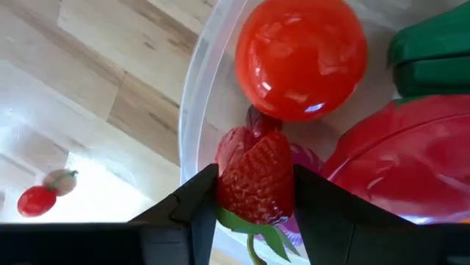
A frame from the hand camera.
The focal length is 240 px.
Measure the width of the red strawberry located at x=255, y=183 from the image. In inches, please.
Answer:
Approx. 1.1 inches
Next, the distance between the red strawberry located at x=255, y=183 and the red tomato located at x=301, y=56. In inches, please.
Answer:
Approx. 1.9 inches
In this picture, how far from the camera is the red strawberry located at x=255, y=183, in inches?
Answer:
Approx. 3.4 inches
